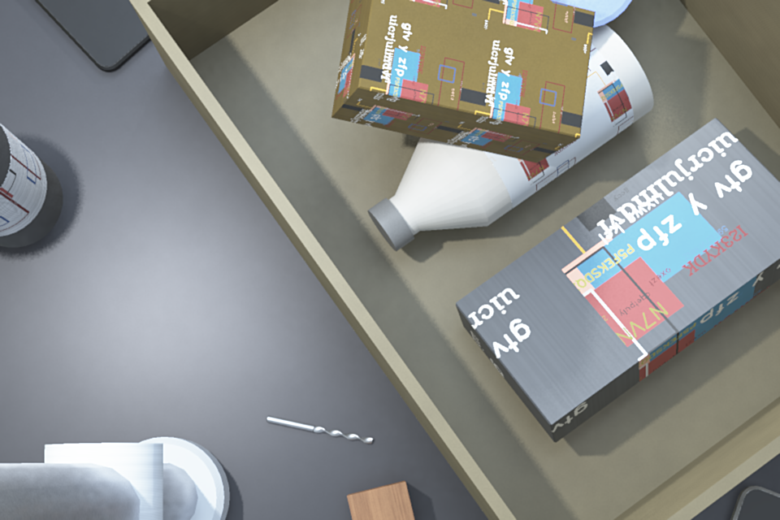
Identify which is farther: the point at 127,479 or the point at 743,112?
the point at 743,112

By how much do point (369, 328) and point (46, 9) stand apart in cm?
31.9

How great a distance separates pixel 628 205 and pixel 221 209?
0.825 feet

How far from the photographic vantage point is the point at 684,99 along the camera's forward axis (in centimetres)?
82.2

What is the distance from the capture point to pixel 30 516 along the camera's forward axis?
0.416 m

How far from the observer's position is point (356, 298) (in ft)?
2.243

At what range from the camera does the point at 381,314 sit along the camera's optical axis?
2.624ft

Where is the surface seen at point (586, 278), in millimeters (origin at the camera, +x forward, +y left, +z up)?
(757, -115, -11)

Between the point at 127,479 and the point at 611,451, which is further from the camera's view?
the point at 611,451

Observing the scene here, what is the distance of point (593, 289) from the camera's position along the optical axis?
75.3 centimetres

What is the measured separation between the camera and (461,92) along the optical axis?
67.6 centimetres

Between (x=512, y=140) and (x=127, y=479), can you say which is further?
(x=512, y=140)

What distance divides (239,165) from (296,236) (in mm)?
99

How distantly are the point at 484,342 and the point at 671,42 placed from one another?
236mm

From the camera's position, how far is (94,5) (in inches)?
32.45

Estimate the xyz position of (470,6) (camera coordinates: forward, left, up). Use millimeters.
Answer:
(685, -43, 134)

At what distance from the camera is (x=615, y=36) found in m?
0.759
